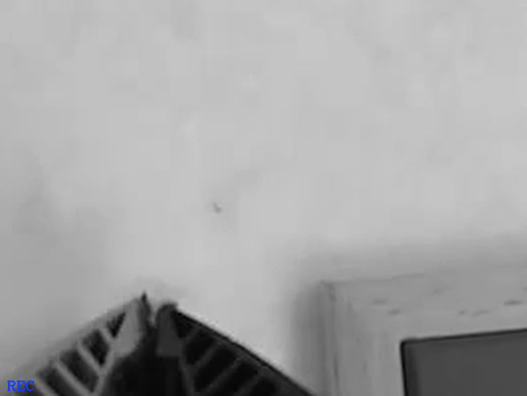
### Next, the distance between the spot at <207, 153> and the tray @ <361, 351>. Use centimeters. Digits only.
4.0

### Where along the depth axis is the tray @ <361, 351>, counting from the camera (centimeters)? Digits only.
14.2

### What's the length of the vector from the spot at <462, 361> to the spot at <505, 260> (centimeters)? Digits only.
1.9

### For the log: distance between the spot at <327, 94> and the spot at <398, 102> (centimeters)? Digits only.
1.2

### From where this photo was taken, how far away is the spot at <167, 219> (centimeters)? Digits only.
14.4

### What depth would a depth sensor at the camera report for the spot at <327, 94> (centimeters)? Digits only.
14.7

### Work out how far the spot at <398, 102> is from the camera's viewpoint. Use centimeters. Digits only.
14.7

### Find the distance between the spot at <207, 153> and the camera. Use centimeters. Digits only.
14.5

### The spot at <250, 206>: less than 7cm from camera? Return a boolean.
False

